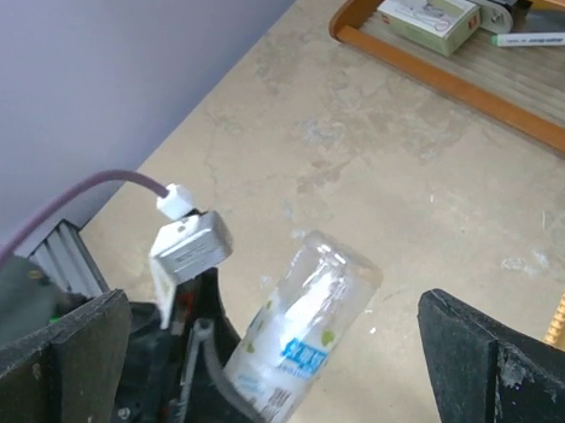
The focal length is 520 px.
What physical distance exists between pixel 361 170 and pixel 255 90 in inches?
9.65

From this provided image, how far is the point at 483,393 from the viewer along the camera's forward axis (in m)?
0.101

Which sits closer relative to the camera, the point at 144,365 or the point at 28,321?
the point at 28,321

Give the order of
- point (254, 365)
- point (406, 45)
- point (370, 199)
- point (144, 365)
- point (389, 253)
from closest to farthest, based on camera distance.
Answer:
point (144, 365), point (254, 365), point (389, 253), point (370, 199), point (406, 45)

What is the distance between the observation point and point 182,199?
0.348 meters

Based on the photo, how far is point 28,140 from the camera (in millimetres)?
758

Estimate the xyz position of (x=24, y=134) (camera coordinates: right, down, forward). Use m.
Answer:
(-0.370, -0.110, 0.749)

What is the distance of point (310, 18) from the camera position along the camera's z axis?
0.803 m

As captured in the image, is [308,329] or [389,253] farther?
[389,253]

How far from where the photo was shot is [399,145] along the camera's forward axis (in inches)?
24.45

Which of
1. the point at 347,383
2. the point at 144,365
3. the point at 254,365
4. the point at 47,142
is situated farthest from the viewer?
the point at 47,142

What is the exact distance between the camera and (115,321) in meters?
0.134

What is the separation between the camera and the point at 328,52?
0.750 m

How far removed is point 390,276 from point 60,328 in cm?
47.1

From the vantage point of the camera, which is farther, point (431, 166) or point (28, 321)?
point (431, 166)

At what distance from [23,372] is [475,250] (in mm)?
494

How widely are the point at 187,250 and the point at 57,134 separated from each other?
0.555 metres

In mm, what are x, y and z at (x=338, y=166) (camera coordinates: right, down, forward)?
(69, -54, 650)

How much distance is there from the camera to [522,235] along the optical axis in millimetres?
505

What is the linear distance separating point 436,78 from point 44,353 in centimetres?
58.9

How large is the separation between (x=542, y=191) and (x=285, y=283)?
299 mm

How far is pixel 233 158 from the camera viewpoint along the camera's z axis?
0.745 m

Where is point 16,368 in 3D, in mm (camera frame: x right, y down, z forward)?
(-45, 27, 87)
